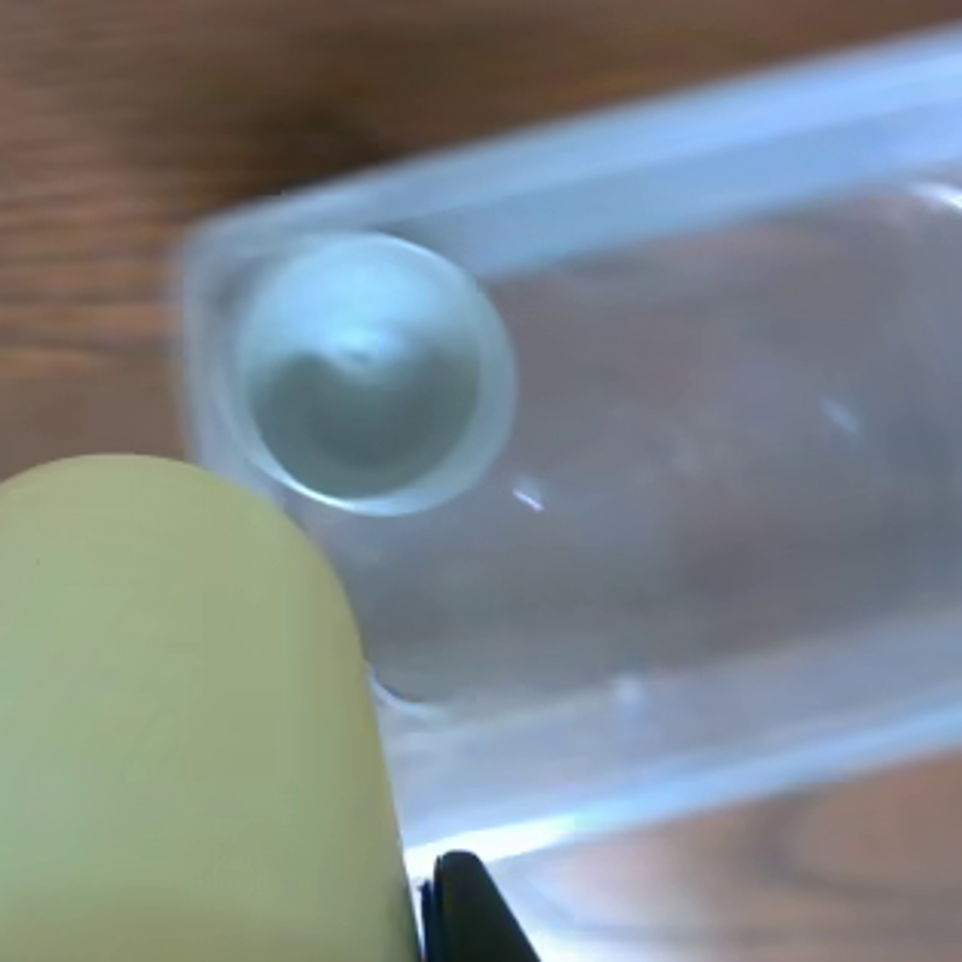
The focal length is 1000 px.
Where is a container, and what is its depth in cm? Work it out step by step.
Position in the image: (905, 505)
Opposite edges: (711, 90), (874, 763)
Apparent size = √((874 − 711)² + (763 − 90)²) = 692 px
Physical size ≈ 26.2 cm
Distance = focal length × physical size ÷ apparent size = 1000 × 26.2 ÷ 692 = 37.9 cm
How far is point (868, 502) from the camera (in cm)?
37.4
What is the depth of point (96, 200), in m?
0.363
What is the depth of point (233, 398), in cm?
31.4
